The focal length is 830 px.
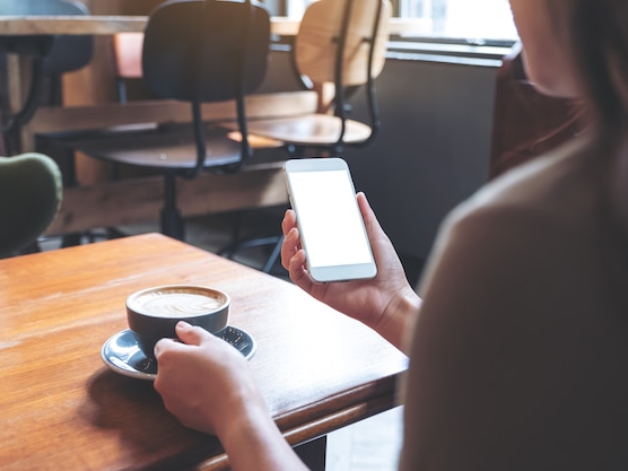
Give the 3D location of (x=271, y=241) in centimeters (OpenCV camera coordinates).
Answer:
(-17, 2, 326)

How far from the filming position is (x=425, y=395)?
0.40 metres

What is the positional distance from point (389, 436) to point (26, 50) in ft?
4.85

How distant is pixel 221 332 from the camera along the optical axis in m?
0.83

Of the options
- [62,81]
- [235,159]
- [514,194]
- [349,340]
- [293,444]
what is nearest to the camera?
[514,194]

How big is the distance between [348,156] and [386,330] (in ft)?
9.14

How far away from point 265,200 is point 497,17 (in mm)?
1161

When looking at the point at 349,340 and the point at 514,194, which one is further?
the point at 349,340

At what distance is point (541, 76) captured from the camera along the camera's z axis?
450 mm

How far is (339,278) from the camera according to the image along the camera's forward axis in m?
0.87

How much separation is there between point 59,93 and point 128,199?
1663 millimetres

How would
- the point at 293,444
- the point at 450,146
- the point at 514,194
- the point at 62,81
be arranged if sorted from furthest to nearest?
the point at 62,81, the point at 450,146, the point at 293,444, the point at 514,194

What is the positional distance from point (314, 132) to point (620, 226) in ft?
8.11

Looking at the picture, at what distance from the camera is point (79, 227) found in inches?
102

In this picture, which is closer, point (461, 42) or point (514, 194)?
point (514, 194)

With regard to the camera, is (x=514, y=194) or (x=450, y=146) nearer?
(x=514, y=194)

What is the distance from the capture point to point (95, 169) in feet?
14.0

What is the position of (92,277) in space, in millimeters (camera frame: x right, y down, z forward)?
(-294, 55, 1098)

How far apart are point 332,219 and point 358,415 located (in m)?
0.22

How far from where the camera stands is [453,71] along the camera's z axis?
309 centimetres

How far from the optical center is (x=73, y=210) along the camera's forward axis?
256 centimetres

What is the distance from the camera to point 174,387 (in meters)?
0.70

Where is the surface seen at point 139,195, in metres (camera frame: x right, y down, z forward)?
(-0.58, -0.13, 2.74)
